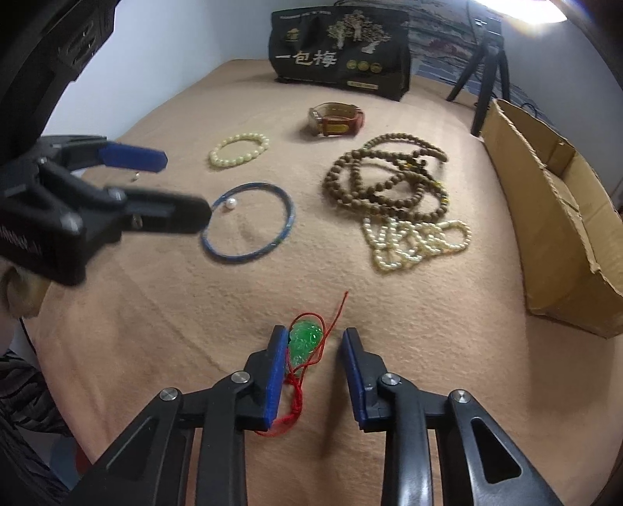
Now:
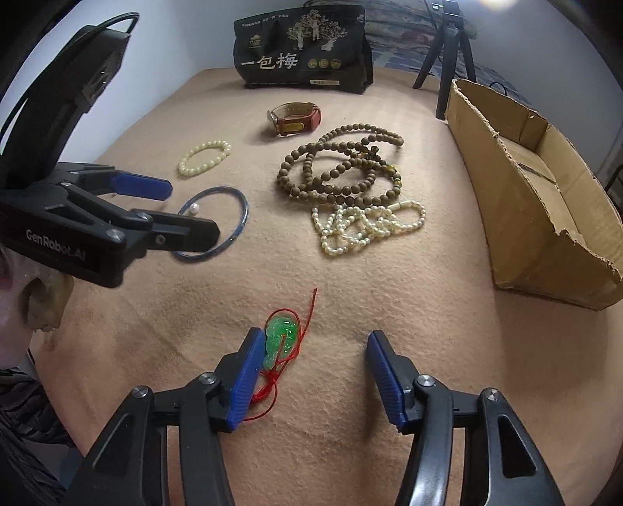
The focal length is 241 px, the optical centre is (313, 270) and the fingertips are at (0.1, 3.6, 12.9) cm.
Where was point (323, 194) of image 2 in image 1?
[376, 205]
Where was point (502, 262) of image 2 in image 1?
[537, 290]
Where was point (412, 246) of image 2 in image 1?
[458, 267]
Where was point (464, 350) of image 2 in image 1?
[499, 371]
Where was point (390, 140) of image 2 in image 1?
[437, 155]
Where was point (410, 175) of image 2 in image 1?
[454, 194]
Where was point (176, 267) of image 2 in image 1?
[210, 268]
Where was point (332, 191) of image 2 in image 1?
[385, 202]
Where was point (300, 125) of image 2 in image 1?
[344, 128]
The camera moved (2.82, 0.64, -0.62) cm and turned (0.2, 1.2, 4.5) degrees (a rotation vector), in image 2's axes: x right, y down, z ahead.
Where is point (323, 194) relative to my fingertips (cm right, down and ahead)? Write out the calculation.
In image 1: (376, 205)
Lens distortion: too large to triangulate
Depth ≈ 16.1 cm
Right of the camera ≈ 0.7 cm
Down from the camera ≈ -5.3 cm
From the fingertips = (right, down, depth) − fingertips = (0.7, -5.3, 16.1) − (0.1, 3.6, 12.9) = (0.6, -8.9, 3.2) cm
Between the fingers? no
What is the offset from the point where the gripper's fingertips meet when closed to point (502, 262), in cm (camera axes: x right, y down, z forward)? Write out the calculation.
In image 1: (537, 290)
Lens distortion: too large to triangulate
Depth ≈ 11.4 cm
Right of the camera ≈ 11.7 cm
Down from the camera ≈ -0.5 cm
From the fingertips = (right, down, depth) − fingertips = (11.7, -0.5, 11.4) − (0.1, 3.6, 12.9) = (11.6, -4.1, -1.5) cm
Between the fingers? no
